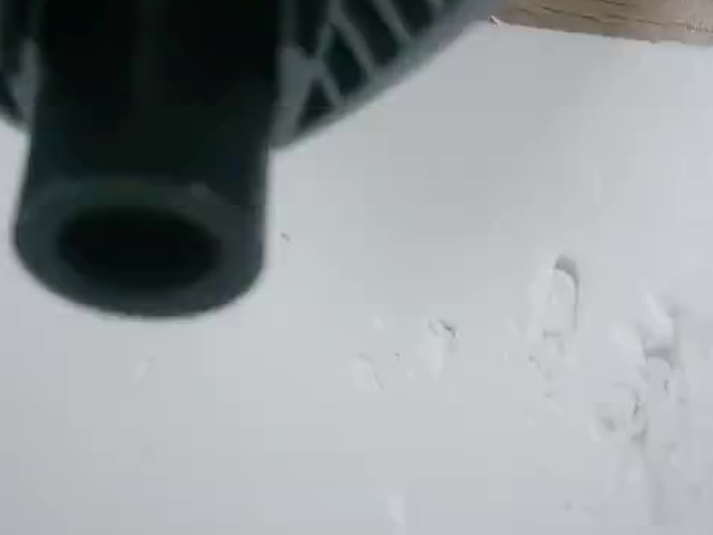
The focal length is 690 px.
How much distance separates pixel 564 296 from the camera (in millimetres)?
251

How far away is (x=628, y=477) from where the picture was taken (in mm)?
263

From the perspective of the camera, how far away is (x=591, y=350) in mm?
255

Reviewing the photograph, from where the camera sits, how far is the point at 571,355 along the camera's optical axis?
9.99 inches

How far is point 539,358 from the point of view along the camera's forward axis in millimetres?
252

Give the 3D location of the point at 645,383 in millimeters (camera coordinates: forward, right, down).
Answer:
(259, 105, 42)

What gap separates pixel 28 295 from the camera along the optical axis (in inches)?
8.84

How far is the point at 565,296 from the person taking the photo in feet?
0.82

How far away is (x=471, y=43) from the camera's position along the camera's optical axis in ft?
0.77

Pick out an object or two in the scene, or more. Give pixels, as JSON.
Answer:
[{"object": "black sleeve", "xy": [138, 193]}]
